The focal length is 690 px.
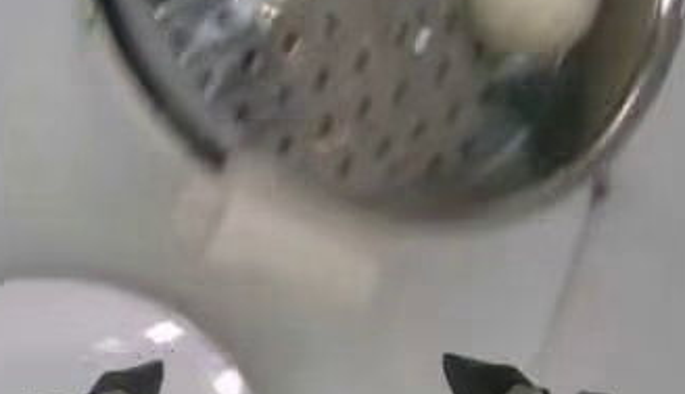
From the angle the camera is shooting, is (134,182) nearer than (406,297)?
Yes

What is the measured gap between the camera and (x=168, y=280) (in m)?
0.461

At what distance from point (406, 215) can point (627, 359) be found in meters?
0.320

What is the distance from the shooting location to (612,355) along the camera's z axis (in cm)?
55.4

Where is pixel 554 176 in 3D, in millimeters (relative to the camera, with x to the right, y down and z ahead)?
(97, -9, 330)

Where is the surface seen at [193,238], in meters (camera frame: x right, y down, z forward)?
(-0.104, 0.029, 0.468)

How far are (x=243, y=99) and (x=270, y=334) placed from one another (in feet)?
0.711

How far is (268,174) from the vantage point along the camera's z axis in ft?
0.966

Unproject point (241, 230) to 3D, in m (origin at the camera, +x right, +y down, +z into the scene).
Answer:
(-0.043, 0.014, 0.289)

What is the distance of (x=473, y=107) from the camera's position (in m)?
0.390

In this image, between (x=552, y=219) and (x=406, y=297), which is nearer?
(x=406, y=297)

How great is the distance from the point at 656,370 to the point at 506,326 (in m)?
0.113

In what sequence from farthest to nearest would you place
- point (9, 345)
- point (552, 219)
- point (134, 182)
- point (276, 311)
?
point (552, 219) → point (276, 311) → point (134, 182) → point (9, 345)

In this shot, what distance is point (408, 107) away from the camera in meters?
0.374

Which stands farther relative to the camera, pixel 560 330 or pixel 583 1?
pixel 560 330

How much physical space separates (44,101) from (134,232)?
0.103 m

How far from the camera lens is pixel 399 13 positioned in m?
0.372

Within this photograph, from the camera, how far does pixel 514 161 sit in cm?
36.3

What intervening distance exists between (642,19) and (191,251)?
0.303 metres

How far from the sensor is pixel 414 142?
1.226 ft

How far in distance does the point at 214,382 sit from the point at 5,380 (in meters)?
0.133

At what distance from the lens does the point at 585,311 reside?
59.1 centimetres

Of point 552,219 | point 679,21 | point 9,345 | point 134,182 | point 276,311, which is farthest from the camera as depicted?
point 552,219
